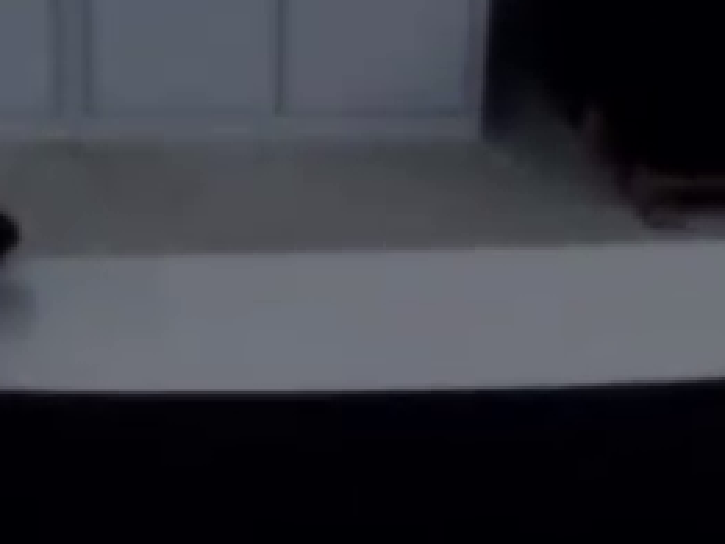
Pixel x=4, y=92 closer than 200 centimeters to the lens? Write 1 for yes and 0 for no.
0
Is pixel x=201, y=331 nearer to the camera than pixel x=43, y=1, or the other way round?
Pixel x=201, y=331
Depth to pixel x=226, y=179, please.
353 centimeters
